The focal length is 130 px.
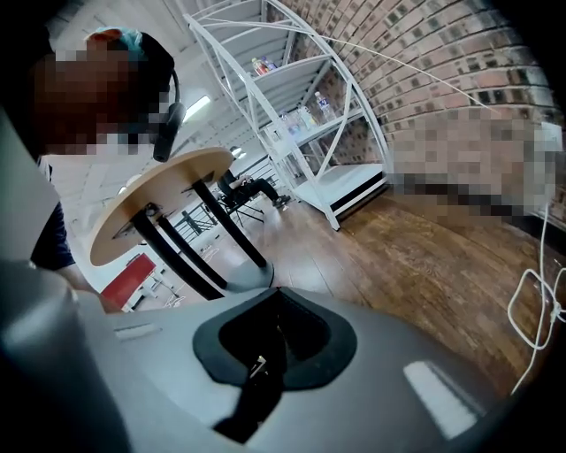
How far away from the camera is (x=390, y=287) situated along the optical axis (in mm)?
384

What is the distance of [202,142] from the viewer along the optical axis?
342.7 cm

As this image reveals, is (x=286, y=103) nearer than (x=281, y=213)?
Yes

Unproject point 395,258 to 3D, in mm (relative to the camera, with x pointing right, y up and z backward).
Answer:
(475, -144, -451)

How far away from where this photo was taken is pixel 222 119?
3131mm

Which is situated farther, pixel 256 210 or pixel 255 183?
pixel 256 210

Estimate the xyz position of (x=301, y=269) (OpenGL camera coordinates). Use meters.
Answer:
(0.109, -0.259, -0.739)

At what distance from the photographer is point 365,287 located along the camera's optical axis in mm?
448

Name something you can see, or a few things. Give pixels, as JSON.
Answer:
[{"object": "round wooden table", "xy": [149, 191]}]

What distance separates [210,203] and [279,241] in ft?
2.070

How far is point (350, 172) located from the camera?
0.976 meters

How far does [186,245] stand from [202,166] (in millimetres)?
562

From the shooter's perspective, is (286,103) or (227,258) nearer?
(286,103)

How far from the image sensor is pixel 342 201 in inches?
32.02

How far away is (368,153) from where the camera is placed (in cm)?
86.5

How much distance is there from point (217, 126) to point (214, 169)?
13.733ft

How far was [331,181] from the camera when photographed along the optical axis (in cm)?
106.0

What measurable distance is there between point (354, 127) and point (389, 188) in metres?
0.531
